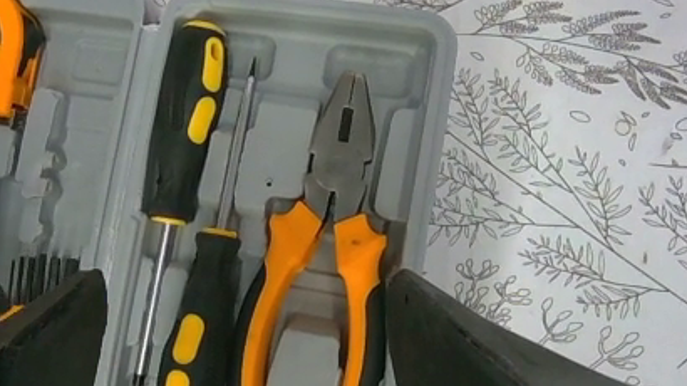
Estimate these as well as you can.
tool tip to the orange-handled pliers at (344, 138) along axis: 0.102 m.
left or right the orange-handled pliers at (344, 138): Right.
